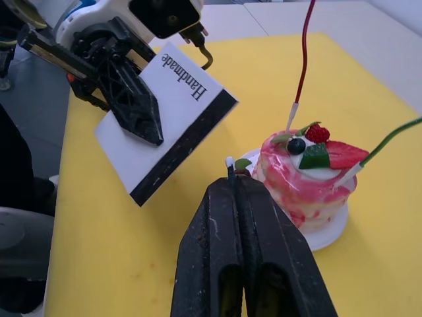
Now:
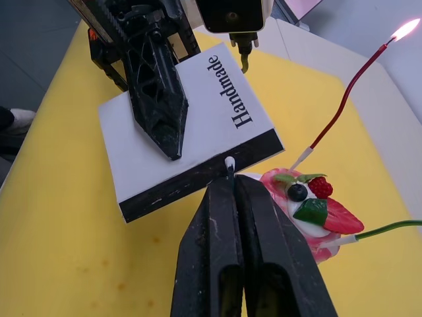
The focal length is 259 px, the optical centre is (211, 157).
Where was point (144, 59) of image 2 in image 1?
[112, 78]
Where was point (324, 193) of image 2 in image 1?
[322, 138]
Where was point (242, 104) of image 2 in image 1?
[196, 81]
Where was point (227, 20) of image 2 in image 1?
[169, 23]
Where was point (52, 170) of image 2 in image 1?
[86, 204]
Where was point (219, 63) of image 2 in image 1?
[170, 58]
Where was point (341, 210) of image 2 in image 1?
[344, 147]
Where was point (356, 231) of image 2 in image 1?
[363, 160]
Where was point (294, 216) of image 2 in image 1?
[300, 167]
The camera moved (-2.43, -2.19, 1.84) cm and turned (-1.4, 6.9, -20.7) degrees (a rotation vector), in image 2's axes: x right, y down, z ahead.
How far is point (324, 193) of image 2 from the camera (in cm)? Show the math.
Match in image 1: (322, 138)
Lens distortion: small
Without the rotation = (322, 138) rotated by (1.4, -6.9, 20.7) degrees = (288, 166)
Parallax in x = 288 - 324 = -36 px
Pixels from centre = 288 - 211 = 77 px
Depth = (focal length * move right - pixels from centre * move ahead) / parallax = (259 * (-2.43) - 77 * 1.84) / (-36) = (-629.37 - 141.68) / (-36) = -771.05 / (-36) = 21.4 cm
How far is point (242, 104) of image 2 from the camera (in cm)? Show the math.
Match in image 1: (196, 81)
Lens distortion: small
Without the rotation = (196, 81) rotated by (1.4, -6.9, 20.7) degrees = (194, 68)
Parallax in x = 194 - 242 = -48 px
Pixels from centre = 194 - 211 = -17 px
Depth = (focal length * move right - pixels from centre * move ahead) / parallax = (259 * (-2.43) - (-17) * 1.84) / (-48) = (-629.37 - (-31.28)) / (-48) = -598.09 / (-48) = 12.5 cm
